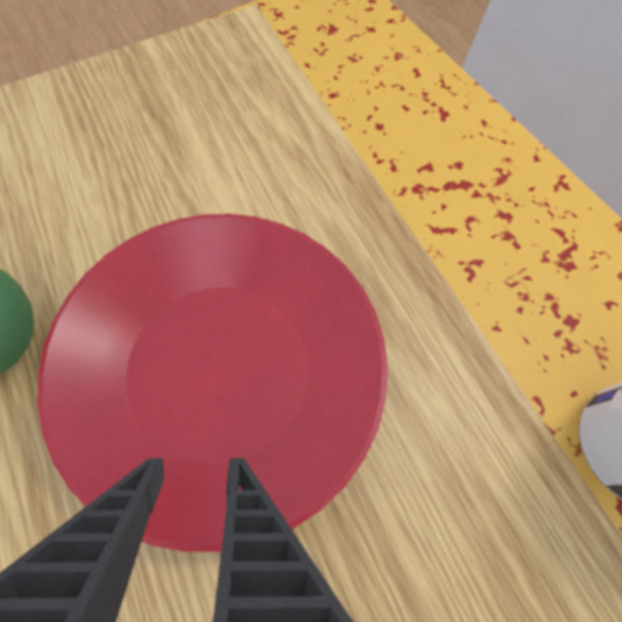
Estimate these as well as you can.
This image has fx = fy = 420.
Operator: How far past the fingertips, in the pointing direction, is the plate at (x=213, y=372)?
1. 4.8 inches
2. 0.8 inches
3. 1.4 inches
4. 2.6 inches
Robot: 1
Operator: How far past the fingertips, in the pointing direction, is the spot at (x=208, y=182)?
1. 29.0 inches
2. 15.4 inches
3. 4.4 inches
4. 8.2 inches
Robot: 4
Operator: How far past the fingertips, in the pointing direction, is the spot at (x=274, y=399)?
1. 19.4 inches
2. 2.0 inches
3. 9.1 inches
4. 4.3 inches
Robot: 4
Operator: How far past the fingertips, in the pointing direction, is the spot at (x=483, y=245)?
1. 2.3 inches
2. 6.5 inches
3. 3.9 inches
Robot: 2
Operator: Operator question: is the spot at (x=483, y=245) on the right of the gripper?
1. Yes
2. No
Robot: 1
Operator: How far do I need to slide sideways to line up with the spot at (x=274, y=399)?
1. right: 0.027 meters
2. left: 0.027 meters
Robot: 1
